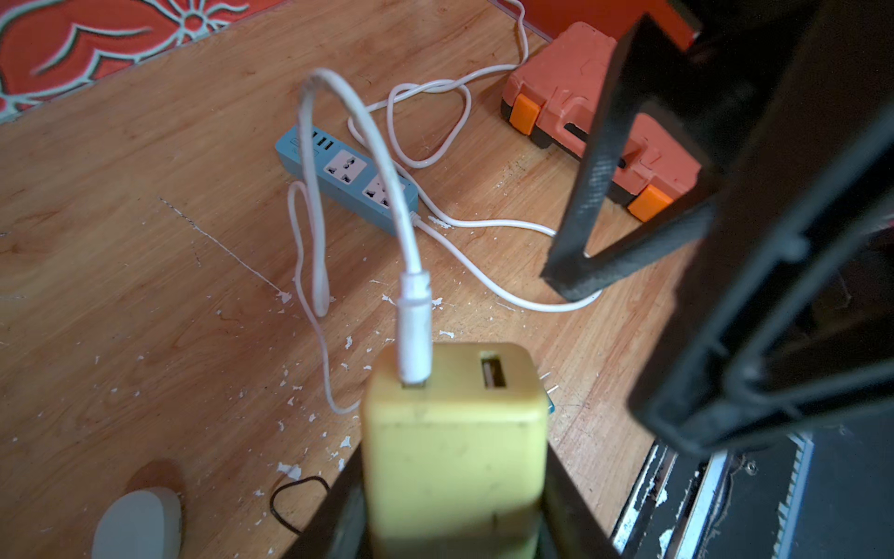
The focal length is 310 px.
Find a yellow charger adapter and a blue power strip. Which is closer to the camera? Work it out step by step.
Yellow charger adapter: at (454, 433), depth: about 6.4 cm
Blue power strip: at (352, 185), depth: about 32.9 cm
Compare the depths: 6.4 < 32.9
Answer: yellow charger adapter
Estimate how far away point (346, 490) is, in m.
0.072
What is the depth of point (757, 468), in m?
0.296
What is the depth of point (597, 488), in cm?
27.3
